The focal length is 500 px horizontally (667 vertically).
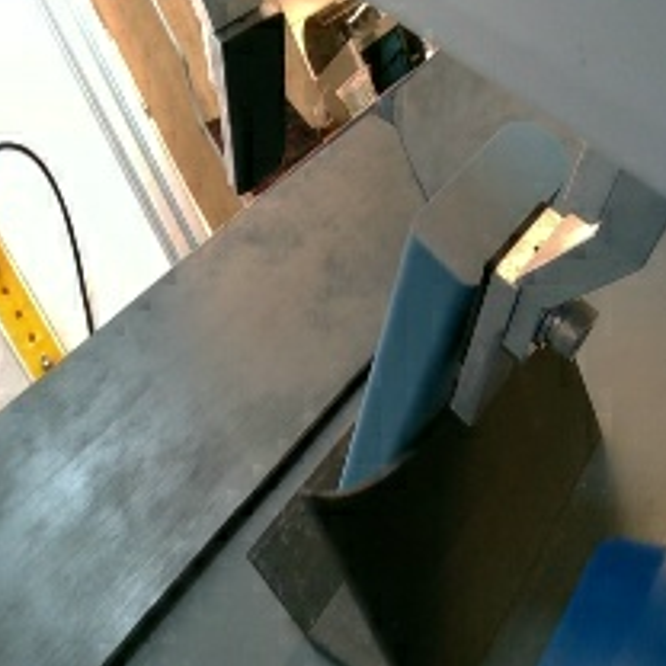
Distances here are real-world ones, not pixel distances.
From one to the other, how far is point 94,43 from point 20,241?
17.3 cm

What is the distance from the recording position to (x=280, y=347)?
0.436m

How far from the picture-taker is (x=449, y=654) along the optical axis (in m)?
0.158

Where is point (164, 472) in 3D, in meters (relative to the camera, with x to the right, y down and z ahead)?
(-0.127, 0.079, 0.372)

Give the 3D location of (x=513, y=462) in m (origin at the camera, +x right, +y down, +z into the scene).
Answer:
(0.065, 0.035, 0.180)

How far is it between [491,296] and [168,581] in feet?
0.968

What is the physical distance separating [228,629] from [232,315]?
9.13 inches

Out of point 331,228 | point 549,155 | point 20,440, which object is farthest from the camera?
point 331,228

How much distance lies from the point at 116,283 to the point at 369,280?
0.284 meters

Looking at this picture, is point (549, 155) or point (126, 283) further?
point (126, 283)

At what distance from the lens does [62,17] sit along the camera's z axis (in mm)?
521

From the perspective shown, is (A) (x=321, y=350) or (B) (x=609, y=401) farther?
(A) (x=321, y=350)

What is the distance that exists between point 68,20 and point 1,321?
0.805ft

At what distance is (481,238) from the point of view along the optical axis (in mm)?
114

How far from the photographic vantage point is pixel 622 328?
0.258 meters

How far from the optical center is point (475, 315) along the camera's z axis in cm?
11.7

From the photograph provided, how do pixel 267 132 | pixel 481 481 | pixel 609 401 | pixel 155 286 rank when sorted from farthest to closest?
1. pixel 155 286
2. pixel 609 401
3. pixel 481 481
4. pixel 267 132

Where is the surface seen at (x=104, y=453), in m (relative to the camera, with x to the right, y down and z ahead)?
(-0.178, 0.070, 0.381)

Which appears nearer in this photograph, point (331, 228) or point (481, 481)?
point (481, 481)

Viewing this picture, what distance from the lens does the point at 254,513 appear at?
0.364m

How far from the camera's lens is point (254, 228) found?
0.518 meters

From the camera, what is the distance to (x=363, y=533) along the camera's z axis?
0.474ft
